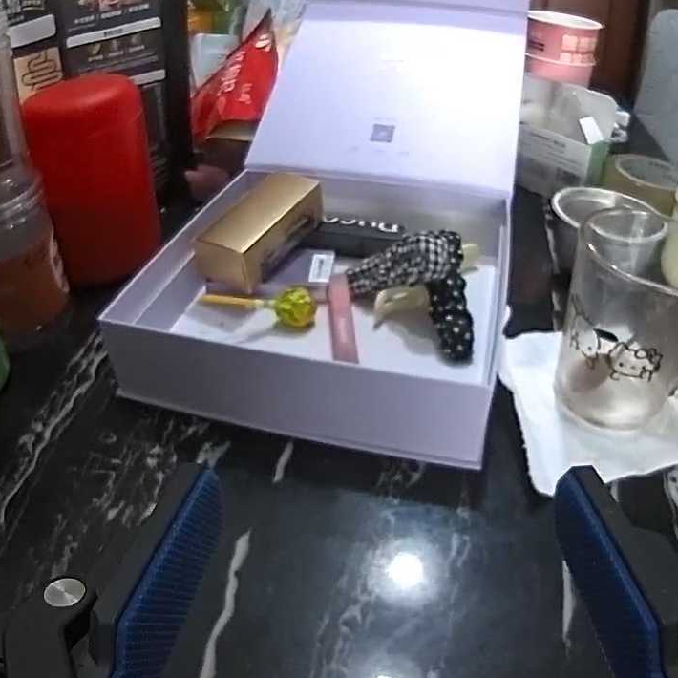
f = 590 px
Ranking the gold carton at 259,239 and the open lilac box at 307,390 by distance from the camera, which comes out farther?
gold carton
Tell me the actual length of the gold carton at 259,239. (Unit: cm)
11.2
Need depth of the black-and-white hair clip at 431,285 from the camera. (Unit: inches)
15.4
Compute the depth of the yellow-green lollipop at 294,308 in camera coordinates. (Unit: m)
0.383
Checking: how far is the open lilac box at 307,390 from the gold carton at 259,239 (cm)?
13.3
